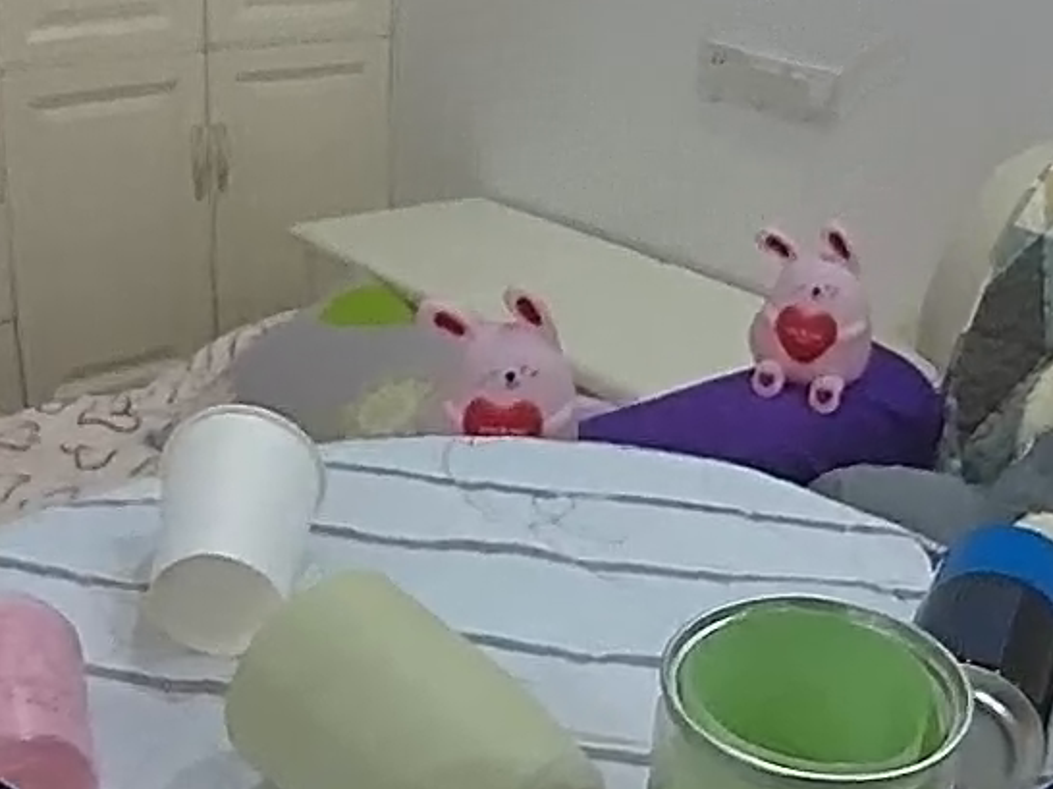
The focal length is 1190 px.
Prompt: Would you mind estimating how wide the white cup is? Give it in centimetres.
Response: 6.0 cm.

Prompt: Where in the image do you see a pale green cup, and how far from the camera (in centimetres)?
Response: (411, 743), 33.1 cm

